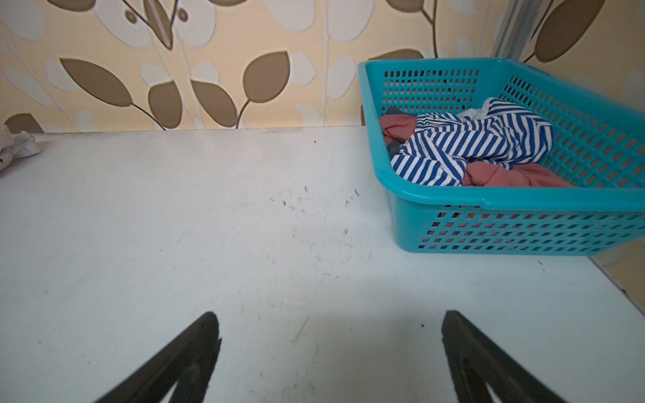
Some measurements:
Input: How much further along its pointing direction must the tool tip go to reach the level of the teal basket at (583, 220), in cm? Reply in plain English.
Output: Depth-wise, along the approach, the teal basket at (583, 220) lies in front of the fingers by 7.9 cm.
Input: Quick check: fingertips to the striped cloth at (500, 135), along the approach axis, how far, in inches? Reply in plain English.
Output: The remaining forward travel before the fingers are even with the striped cloth at (500, 135) is 8.3 in.
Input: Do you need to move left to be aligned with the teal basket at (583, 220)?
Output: nope
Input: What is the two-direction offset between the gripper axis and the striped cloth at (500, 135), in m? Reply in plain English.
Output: To center the striped cloth at (500, 135) on the tool axis, the gripper moves 0.210 m right and 0.026 m up.
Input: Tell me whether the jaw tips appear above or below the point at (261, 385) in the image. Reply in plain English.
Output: The jaw tips appear above the point at (261, 385) in the image.
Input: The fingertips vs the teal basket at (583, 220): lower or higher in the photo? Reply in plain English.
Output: In the photo, the fingertips appear lower than the teal basket at (583, 220).
